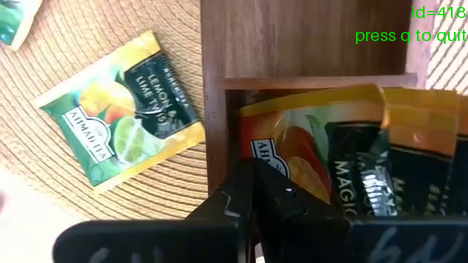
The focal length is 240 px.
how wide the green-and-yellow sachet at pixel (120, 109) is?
Roughly 75 mm.
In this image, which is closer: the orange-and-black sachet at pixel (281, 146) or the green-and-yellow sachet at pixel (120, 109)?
The orange-and-black sachet.
